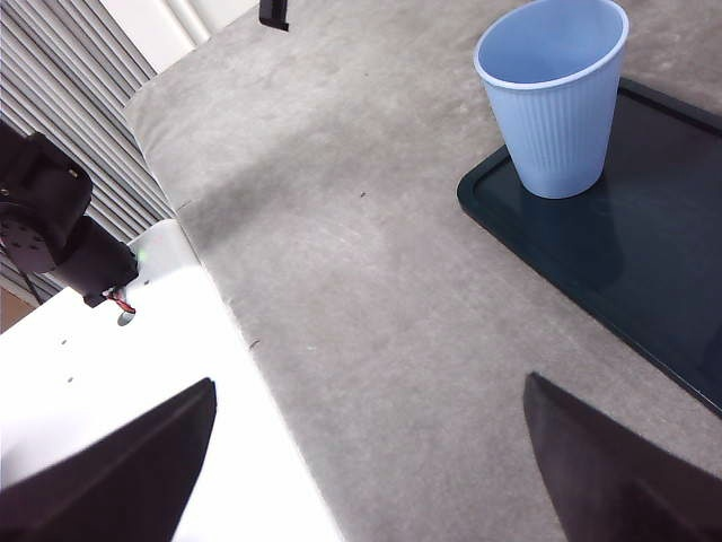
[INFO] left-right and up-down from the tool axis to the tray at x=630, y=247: 15.9 centimeters right and 2.9 centimeters down.
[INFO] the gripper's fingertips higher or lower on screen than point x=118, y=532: Higher.
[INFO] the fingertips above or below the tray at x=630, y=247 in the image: Below.
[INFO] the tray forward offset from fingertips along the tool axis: 19.3 centimeters.
